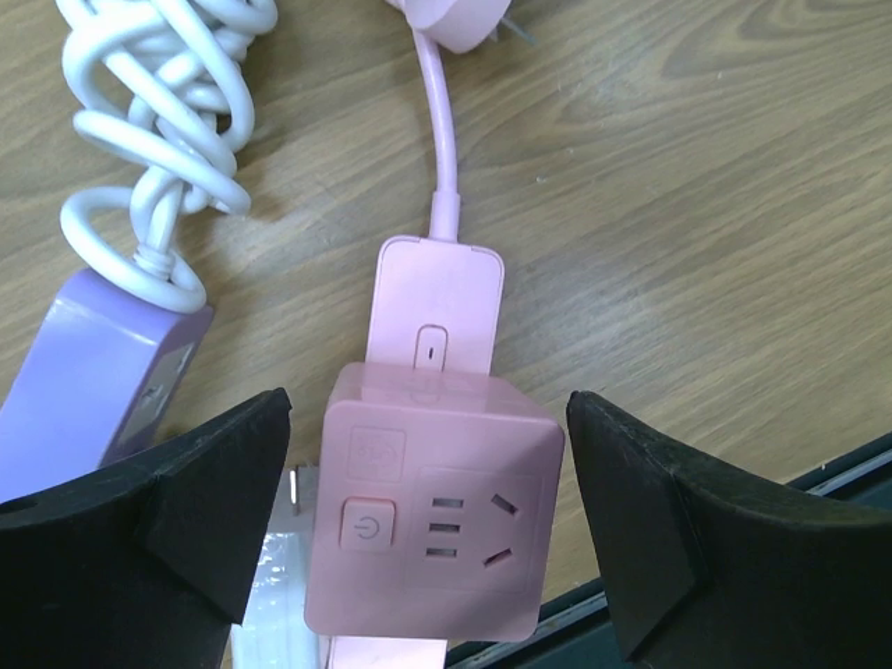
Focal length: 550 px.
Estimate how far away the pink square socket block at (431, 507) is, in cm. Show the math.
True span ≈ 5.6 cm
Edges: (321, 496), (552, 519)
Span in the image = √((552 − 321)² + (519 − 496)²) = 232 px
Depth = focal length × true span ÷ span in the image = 550 × 5.6 ÷ 232 = 13.3 cm
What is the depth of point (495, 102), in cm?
20.7
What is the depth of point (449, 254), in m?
0.189
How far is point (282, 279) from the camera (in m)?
0.208
